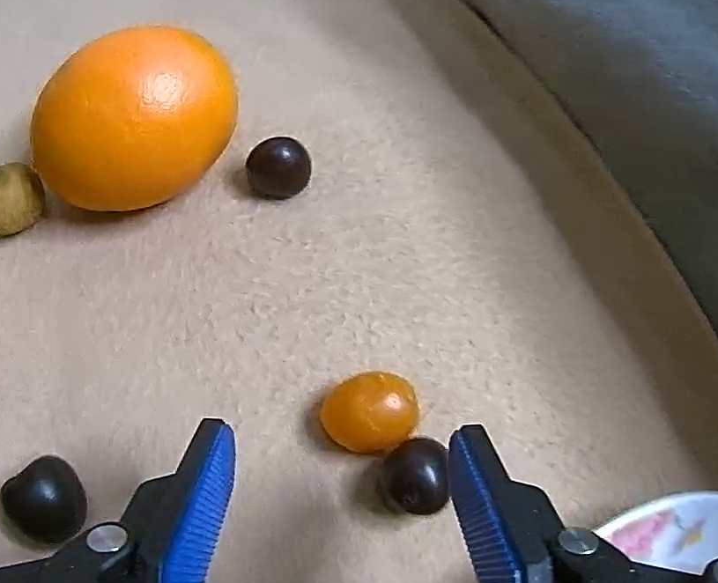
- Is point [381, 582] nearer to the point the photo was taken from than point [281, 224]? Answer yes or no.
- yes
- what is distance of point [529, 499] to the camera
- 9.0 centimetres
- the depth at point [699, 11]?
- 13.0 centimetres
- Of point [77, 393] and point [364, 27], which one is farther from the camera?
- point [364, 27]
